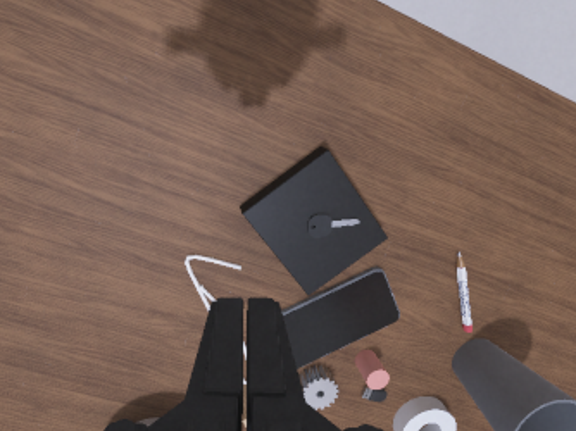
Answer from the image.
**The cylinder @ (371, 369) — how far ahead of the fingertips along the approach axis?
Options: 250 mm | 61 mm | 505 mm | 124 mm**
250 mm

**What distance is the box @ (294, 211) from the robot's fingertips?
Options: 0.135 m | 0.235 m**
0.235 m

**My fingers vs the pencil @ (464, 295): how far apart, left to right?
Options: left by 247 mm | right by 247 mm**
right by 247 mm

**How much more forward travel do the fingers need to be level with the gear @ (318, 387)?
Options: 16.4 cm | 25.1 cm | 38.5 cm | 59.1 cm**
25.1 cm

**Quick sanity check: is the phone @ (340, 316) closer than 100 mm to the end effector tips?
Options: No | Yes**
No

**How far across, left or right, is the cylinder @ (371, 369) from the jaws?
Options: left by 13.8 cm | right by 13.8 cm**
right by 13.8 cm

